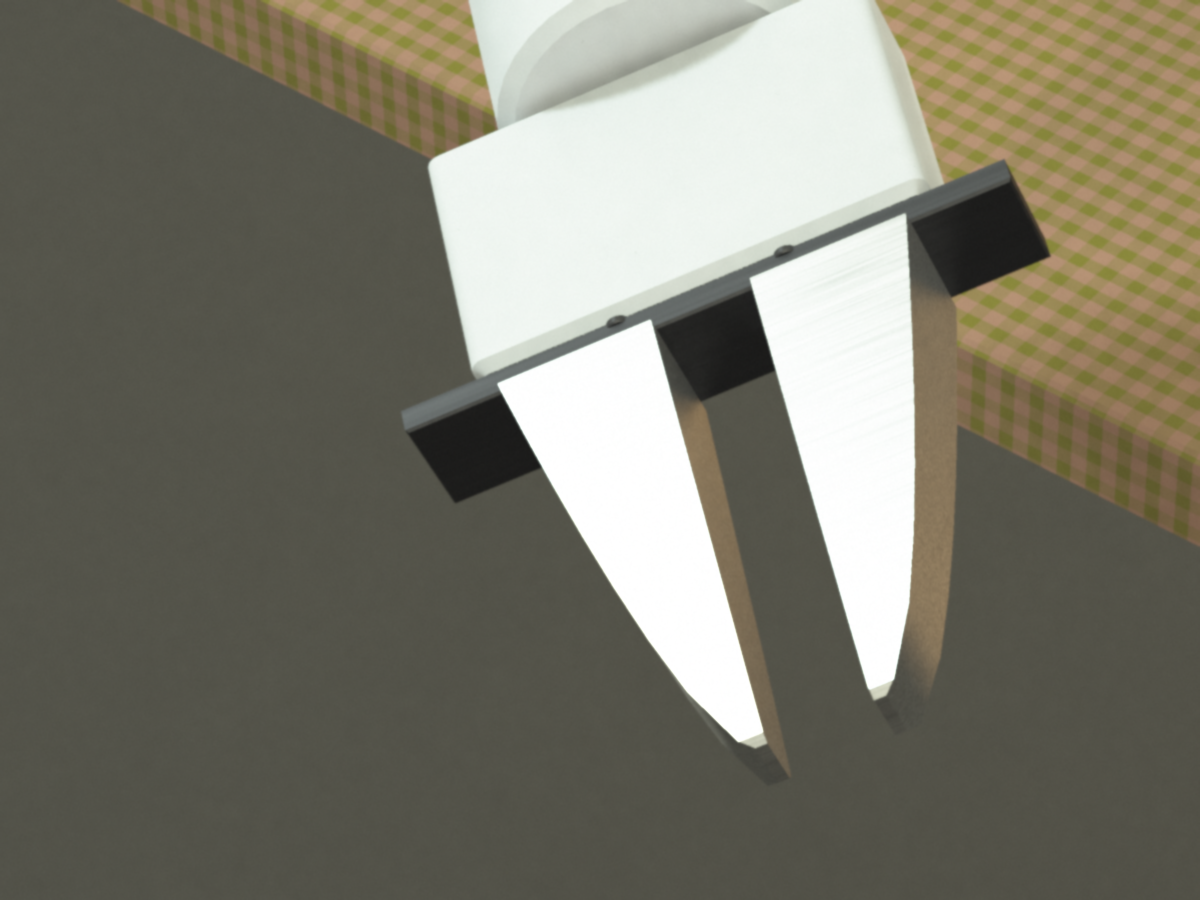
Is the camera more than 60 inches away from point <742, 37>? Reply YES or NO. NO
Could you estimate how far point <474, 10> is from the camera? roughly 40.9 inches
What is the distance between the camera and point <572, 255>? roughly 38.9 inches
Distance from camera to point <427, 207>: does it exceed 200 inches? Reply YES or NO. NO
